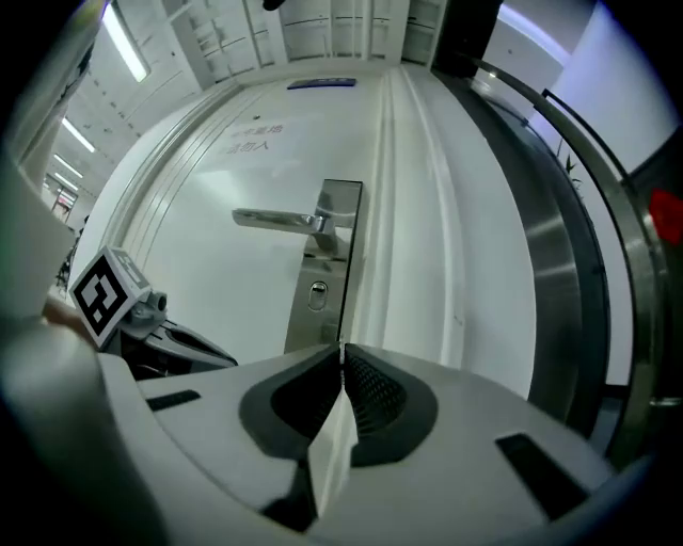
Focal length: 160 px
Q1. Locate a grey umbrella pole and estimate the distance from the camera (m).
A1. I can't tell, because I don't see any grey umbrella pole.

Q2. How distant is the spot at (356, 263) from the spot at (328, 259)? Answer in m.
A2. Going straight from the spot at (328, 259) to the spot at (356, 263) covers 0.038 m.

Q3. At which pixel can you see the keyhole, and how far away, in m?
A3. (317, 295), 0.198 m

